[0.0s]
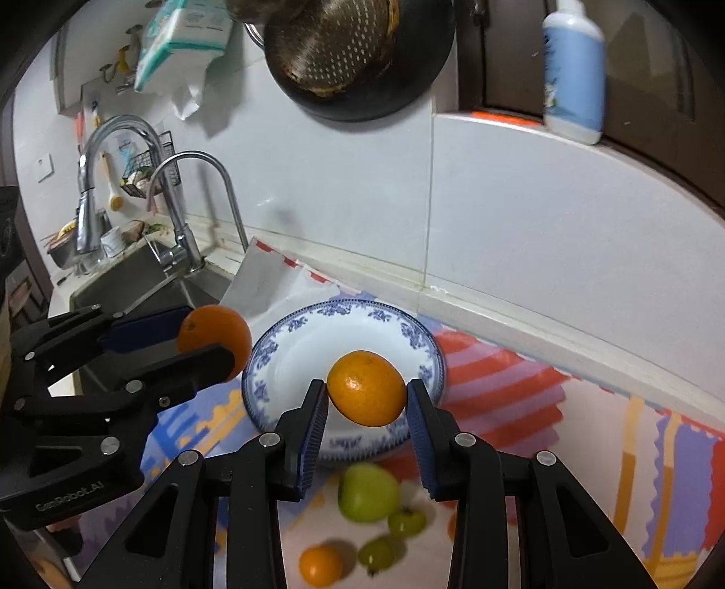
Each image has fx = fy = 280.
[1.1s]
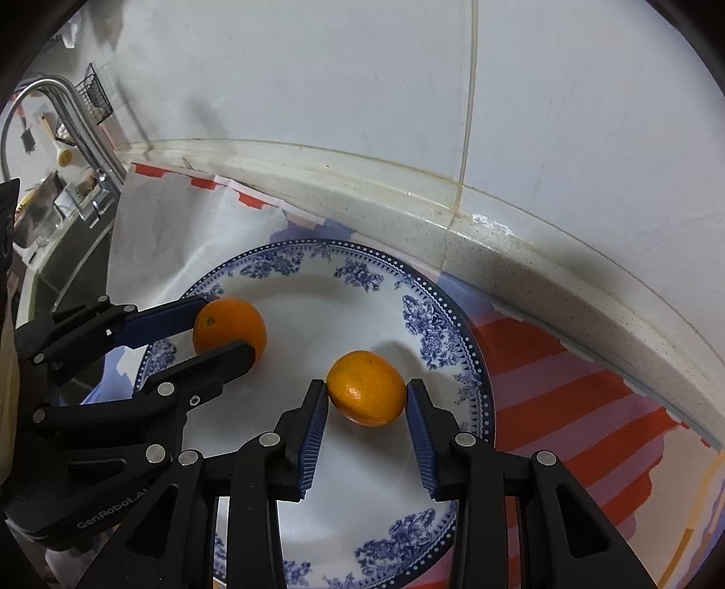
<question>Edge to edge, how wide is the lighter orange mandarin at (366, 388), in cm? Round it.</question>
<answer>roughly 3 centimetres</answer>
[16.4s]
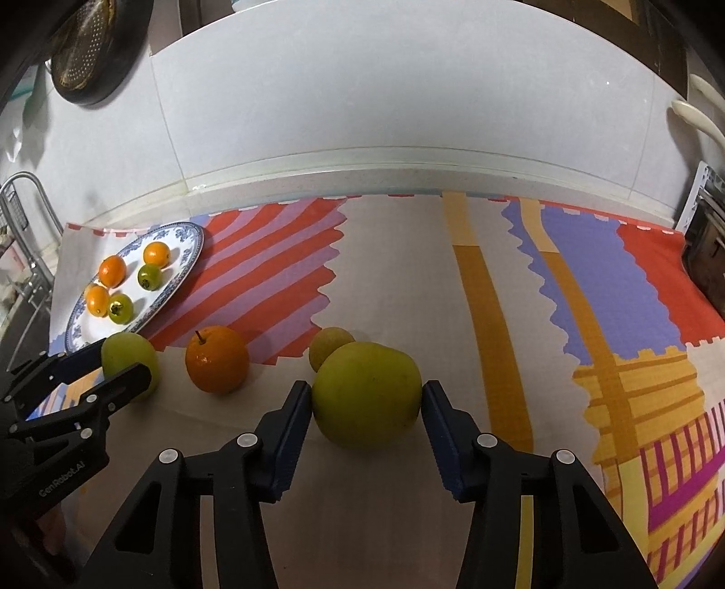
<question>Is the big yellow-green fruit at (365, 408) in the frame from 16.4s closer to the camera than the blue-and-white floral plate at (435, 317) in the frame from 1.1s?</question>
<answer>yes</answer>
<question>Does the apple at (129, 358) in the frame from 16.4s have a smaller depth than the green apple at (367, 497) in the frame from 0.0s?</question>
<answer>yes</answer>
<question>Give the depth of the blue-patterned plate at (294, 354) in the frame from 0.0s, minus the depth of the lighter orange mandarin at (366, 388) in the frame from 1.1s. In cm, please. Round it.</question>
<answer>21 centimetres</answer>
